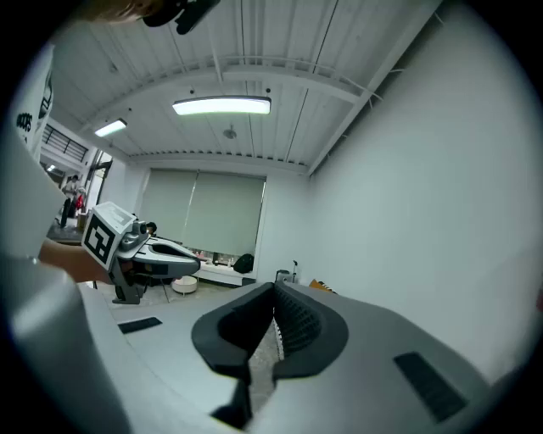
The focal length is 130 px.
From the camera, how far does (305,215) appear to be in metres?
3.023

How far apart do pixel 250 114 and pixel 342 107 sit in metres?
1.428

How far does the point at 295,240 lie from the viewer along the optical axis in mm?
2932

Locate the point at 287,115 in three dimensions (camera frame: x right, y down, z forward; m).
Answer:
(0.222, -1.639, 1.738)

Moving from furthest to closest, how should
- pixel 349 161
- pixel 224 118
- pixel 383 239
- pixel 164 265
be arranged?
1. pixel 224 118
2. pixel 349 161
3. pixel 383 239
4. pixel 164 265

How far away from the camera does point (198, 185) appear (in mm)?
3269

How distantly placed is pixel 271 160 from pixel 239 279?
2.998 metres

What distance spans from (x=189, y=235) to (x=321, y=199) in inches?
131.46

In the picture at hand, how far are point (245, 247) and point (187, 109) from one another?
293.1cm

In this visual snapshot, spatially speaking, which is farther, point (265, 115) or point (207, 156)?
point (207, 156)

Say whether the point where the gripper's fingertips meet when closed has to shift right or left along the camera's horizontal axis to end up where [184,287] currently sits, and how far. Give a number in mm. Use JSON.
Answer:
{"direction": "left", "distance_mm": 1680}

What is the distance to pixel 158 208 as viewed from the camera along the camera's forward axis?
10.183ft

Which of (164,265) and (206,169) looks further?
(206,169)

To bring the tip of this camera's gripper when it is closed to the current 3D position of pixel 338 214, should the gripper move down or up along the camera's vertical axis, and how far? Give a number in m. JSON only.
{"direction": "up", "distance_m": 0.112}

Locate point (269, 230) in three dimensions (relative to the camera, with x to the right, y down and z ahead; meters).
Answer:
(-0.091, 0.301, 2.961)

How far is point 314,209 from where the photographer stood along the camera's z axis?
9.061ft

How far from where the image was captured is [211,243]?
3.074 m

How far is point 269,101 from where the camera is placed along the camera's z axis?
3.918ft

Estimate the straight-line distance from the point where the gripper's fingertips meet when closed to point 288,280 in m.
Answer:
2.853

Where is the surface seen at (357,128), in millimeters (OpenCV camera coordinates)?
(1192, -1270, 1413)

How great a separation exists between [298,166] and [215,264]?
10.685ft

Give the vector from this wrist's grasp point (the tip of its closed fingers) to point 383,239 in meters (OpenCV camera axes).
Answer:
(0.987, 0.137, 0.824)

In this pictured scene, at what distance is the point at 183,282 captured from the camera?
6.807ft

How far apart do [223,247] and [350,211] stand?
2.860m

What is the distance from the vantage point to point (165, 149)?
2.829m

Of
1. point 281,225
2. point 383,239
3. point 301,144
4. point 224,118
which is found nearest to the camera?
point 383,239

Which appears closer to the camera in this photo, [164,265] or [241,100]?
[164,265]
